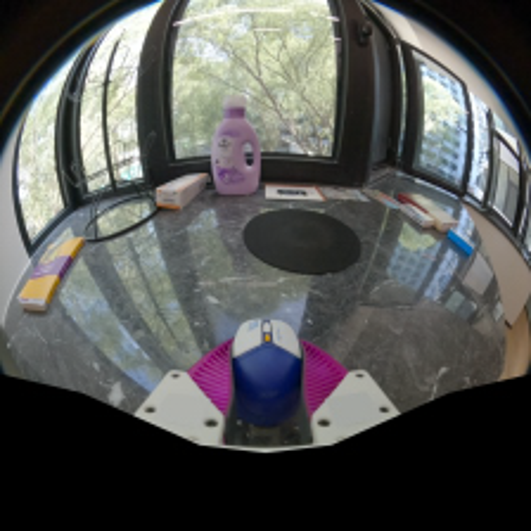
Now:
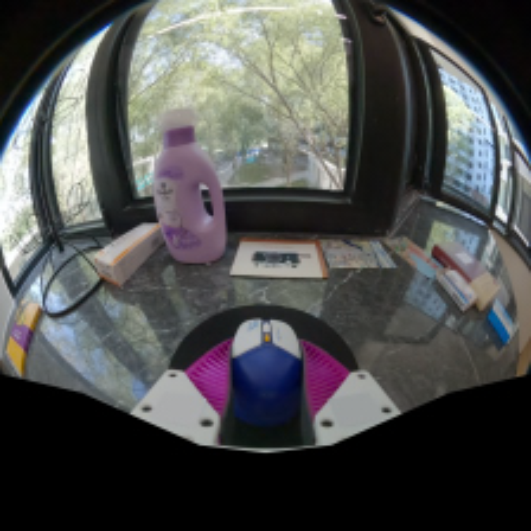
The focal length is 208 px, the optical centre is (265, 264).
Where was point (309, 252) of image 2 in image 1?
[312, 190]
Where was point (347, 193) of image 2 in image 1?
[334, 157]
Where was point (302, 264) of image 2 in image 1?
[309, 195]
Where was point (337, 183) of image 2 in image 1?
[325, 154]
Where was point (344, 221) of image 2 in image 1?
[333, 175]
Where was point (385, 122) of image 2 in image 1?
[359, 112]
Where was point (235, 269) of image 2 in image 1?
[268, 196]
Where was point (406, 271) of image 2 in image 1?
[377, 204]
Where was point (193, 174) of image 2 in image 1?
[245, 135]
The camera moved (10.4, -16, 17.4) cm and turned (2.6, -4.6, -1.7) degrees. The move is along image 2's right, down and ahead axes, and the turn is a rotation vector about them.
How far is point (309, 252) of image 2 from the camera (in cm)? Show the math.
Match in image 1: (312, 190)
Lens distortion: too large to triangulate
Depth by eye ~ 39.0 cm
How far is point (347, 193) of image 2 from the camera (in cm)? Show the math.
Match in image 1: (334, 157)
Lens distortion: too large to triangulate
Depth by eye ~ 40.7 cm
